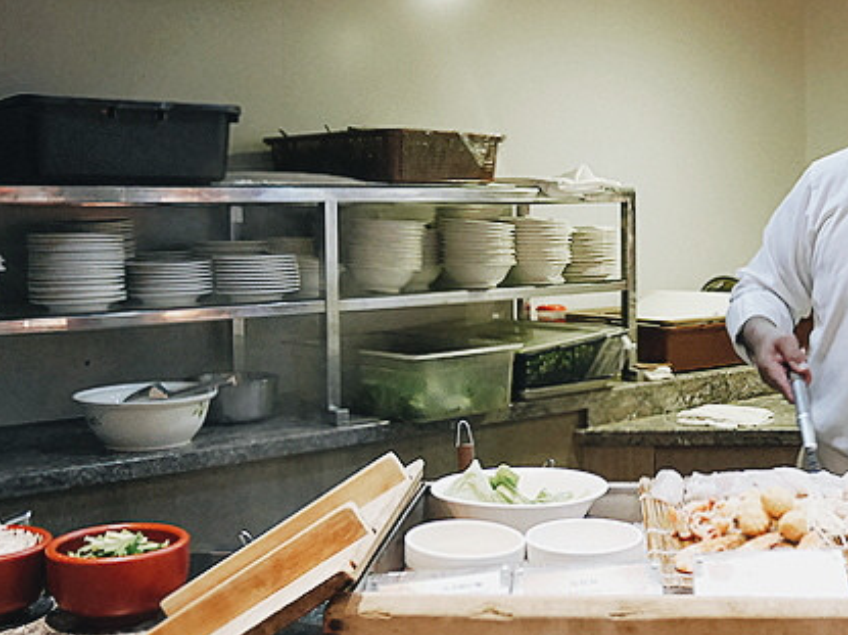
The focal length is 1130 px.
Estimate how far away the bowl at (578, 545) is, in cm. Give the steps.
Opposite edges: (525, 543), (645, 539)
True size ≈ 10.9 cm
Size in pixels = √((645 - 525)² + (543 - 539)²) = 120 px
Distance from the camera = focal length × true size / size in pixels = 1130 × 10.9 / 120 = 102.6 cm
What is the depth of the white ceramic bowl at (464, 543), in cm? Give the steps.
Opposite edges: (403, 548), (524, 544)
True size ≈ 11.0 cm
Size in pixels = √((524 - 403)² + (548 - 544)²) = 121 px
Distance from the camera = focal length × true size / size in pixels = 1130 × 11.0 / 121 = 102.7 cm
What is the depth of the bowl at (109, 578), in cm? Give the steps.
Opposite edges: (45, 572), (189, 572)
True size ≈ 16.1 cm
Size in pixels = 189 - 45 = 144 px
Distance from the camera = focal length × true size / size in pixels = 1130 × 16.1 / 144 = 126.3 cm
